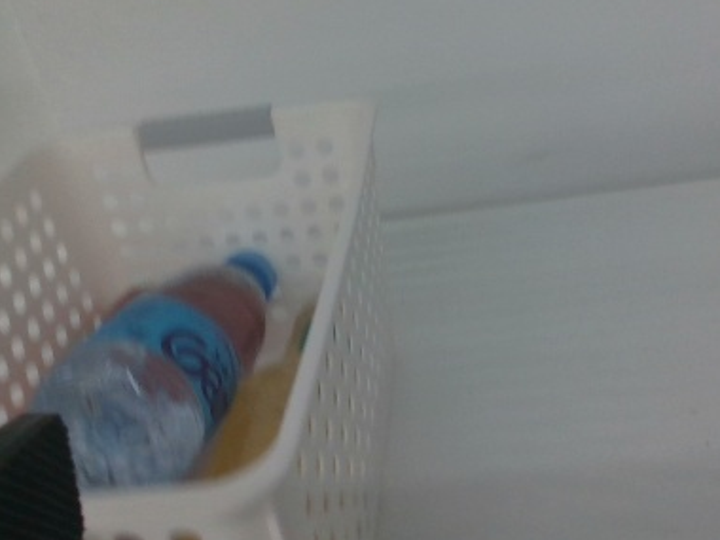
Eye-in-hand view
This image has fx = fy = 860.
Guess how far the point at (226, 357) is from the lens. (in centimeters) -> Approximately 35.6 centimeters.
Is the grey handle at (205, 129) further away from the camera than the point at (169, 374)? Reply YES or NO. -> YES.
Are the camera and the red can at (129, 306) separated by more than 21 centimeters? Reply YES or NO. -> YES.
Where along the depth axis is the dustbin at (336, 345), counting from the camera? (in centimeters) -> Approximately 27.1 centimeters.
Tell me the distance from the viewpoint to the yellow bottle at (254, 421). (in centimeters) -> Approximately 34.2 centimeters.
